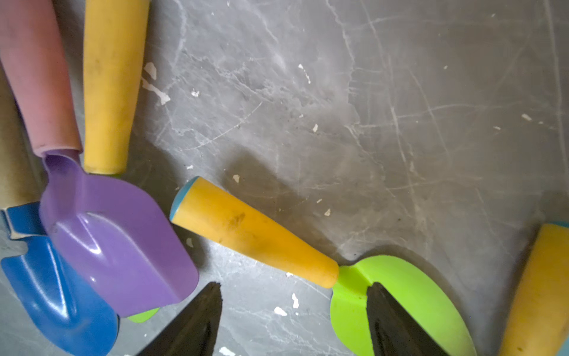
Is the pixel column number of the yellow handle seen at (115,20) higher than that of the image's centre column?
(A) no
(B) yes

(A)

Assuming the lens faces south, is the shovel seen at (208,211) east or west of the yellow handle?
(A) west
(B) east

(A)

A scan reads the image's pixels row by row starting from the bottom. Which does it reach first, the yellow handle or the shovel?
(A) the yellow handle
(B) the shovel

(B)

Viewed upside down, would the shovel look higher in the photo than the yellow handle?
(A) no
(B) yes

(B)

